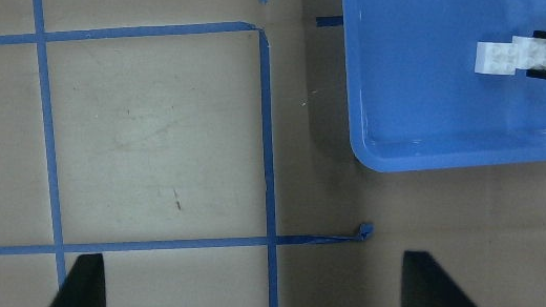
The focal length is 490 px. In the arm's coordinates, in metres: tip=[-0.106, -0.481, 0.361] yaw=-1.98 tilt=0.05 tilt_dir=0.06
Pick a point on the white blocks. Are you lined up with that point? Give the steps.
White blocks: at (510, 56)
Spot straight below the gripper: (239, 112)
Offset right in the picture ≈ 0.276 m
Offset up in the picture ≈ 0.055 m
Picture right, in the arm's axes = (cos(yaw), sin(yaw)) = (cos(-1.98), sin(-1.98)) = (-0.398, -0.917)
Picture up, in the arm's axes = (-sin(yaw), cos(yaw)) = (0.917, -0.398)
Move = offset right × picture right + offset up × picture up = 0.276 × (-0.398, -0.917) + 0.055 × (0.917, -0.398) = (-0.059, -0.275) m
Goal = tip + move = (-0.106, -0.481) + (-0.059, -0.275) = (-0.165, -0.756) m
Length of the move = √((-0.059)² + (-0.275)²) = 0.281 m
Lined up (within 0.02 m)? 0.281 ≥ 0.02, so no
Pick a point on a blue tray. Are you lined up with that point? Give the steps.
Blue tray: at (426, 39)
Spot straight below the gripper: (239, 112)
Offset right in the picture ≈ 0.199 m
Offset up in the picture ≈ 0.074 m
Picture right, in the arm's axes = (cos(yaw), sin(yaw)) = (cos(-1.98), sin(-1.98)) = (-0.398, -0.917)
Picture up, in the arm's axes = (-sin(yaw), cos(yaw)) = (0.917, -0.398)
Move = offset right × picture right + offset up × picture up = 0.199 × (-0.398, -0.917) + 0.074 × (0.917, -0.398) = (-0.011, -0.212) m
Goal = tip + move = (-0.106, -0.481) + (-0.011, -0.212) = (-0.117, -0.693) m
Length of the move = √((-0.011)² + (-0.212)²) = 0.212 m
Lined up (within 0.02 m)? 0.212 ≥ 0.02, so no
